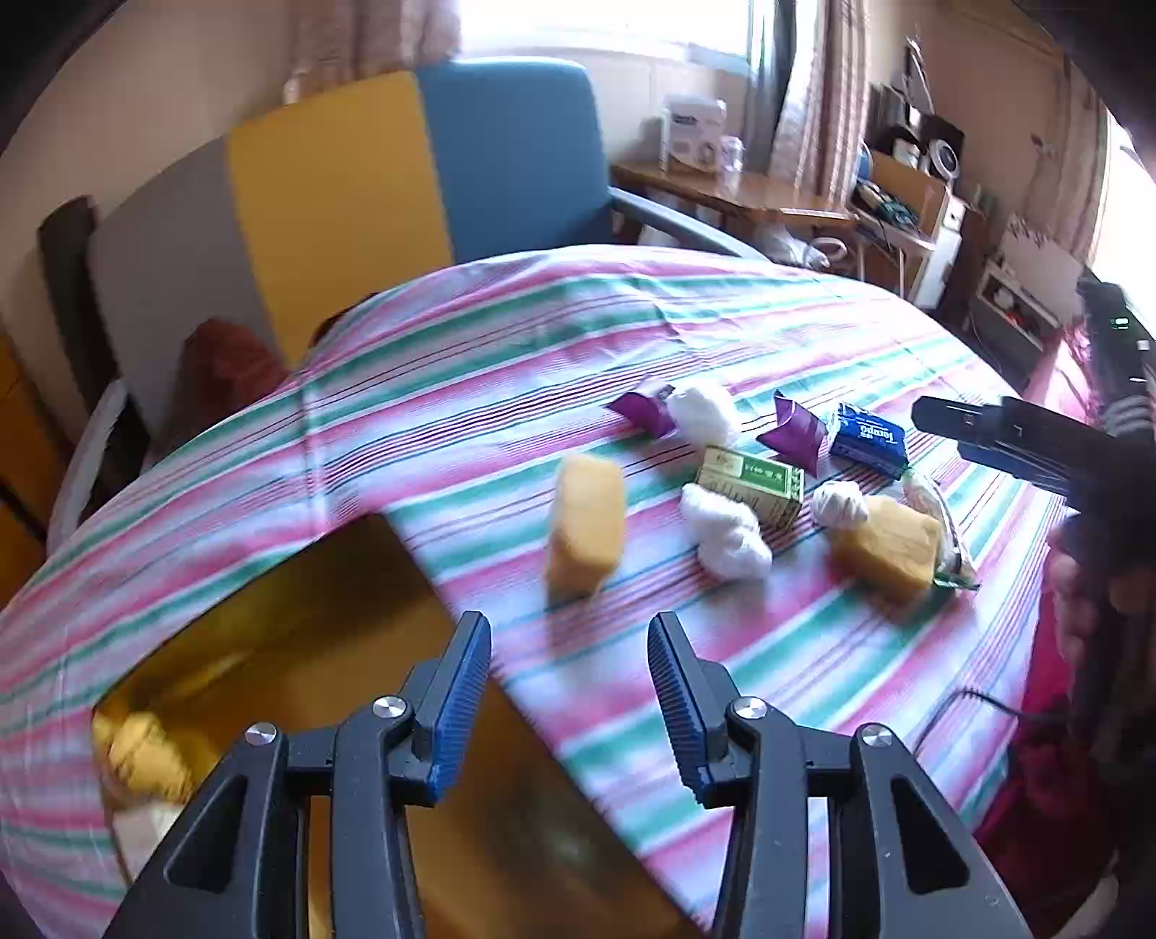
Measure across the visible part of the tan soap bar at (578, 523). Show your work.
Physical span ≈ 3.4 cm
Opposite edges: (553, 521), (625, 528)
Span in pixels = √((625 − 553)² + (528 − 521)²) = 72 px
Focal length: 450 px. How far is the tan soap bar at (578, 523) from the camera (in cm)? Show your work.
Distance from the camera = focal length × physical span ÷ span in pixels = 450 × 3.4 ÷ 72 = 21.2 cm
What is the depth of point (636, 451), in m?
0.32
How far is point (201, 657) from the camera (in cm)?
18.8
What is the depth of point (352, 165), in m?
0.55
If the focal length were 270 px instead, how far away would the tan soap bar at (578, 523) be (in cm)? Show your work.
Distance from the camera = focal length × physical span ÷ span in pixels = 270 × 3.4 ÷ 72 = 12.8 cm
